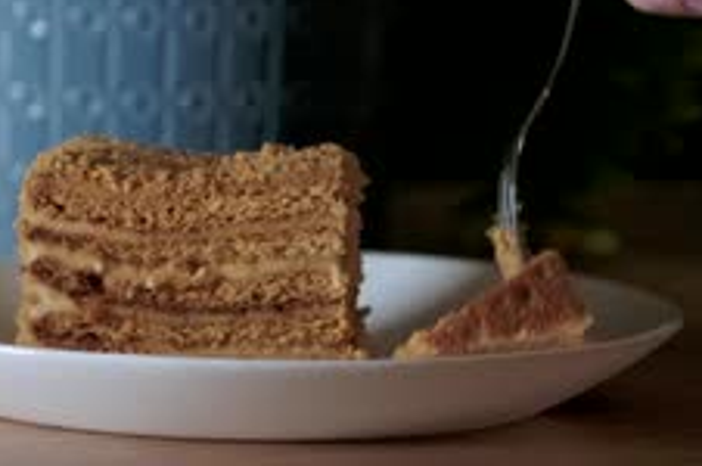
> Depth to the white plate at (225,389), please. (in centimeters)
Somewhere near 95.1 cm.
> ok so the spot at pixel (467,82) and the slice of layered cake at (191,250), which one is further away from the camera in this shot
The more distant is the spot at pixel (467,82).
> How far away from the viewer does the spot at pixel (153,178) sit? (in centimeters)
I'd say 99.5 cm.
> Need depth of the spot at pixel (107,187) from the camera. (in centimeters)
It's 99.6 cm away.
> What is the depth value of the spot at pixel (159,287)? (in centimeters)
Estimated at 99.4 cm.
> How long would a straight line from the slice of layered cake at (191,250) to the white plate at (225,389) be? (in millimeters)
Just about 51 mm.
